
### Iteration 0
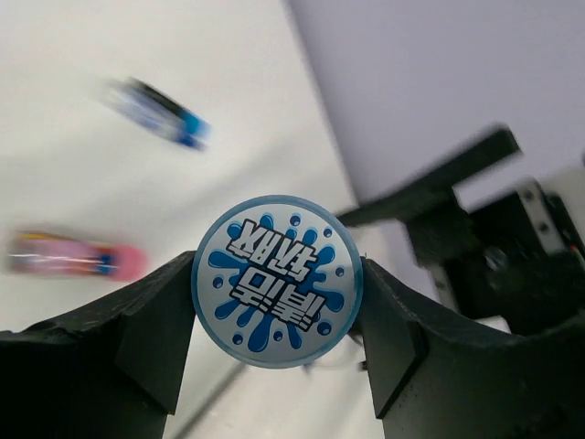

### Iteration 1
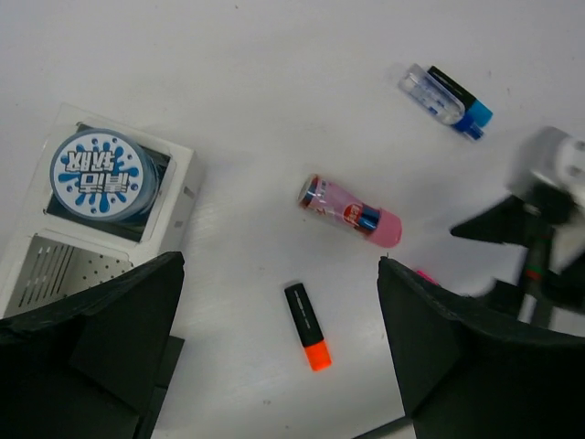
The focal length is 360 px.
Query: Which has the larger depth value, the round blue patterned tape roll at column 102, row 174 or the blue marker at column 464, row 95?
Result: the blue marker
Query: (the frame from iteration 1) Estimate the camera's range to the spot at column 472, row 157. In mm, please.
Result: 483 millimetres
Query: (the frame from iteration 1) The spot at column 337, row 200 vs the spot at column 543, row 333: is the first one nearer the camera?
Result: no
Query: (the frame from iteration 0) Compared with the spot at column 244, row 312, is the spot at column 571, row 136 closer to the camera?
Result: no
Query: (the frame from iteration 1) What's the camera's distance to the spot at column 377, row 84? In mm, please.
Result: 461 millimetres
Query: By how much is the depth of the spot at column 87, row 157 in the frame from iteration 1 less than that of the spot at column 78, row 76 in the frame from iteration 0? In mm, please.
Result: 163 millimetres
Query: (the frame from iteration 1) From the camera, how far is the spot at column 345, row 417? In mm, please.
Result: 445 millimetres
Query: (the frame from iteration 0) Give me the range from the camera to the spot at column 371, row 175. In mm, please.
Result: 831 millimetres
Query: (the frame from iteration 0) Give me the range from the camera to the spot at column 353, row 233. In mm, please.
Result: 810 millimetres
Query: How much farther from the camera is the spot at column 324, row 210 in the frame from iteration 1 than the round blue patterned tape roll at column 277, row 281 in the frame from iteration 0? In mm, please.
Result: 272 millimetres
